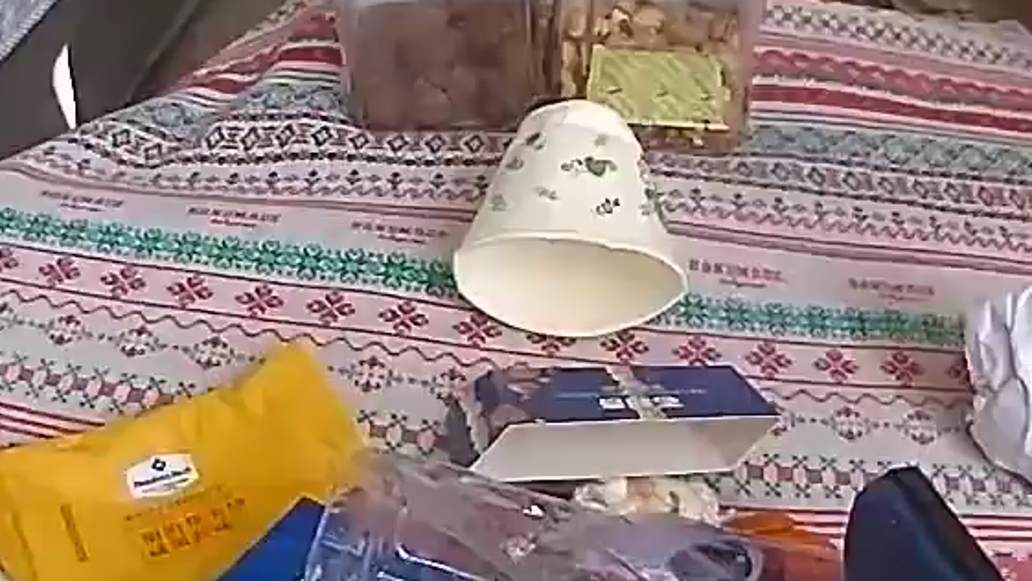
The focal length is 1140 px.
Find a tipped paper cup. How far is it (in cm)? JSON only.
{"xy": [573, 223], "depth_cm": 40.6}
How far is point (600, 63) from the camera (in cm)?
51.8
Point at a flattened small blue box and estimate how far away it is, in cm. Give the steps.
Position in the image: (619, 416)
Edge pixels: (470, 423), (779, 423)
Size in the image = 779 - 470 = 309 px
True size: about 10.0 cm
Depth = focal length * true size / size in the image = 1140 * 10.0 / 309 = 36.9 cm
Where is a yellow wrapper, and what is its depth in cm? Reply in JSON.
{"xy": [168, 493], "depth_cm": 35.1}
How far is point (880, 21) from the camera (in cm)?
60.6
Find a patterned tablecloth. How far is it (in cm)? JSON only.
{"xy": [876, 140], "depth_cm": 53.0}
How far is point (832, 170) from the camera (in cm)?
50.9
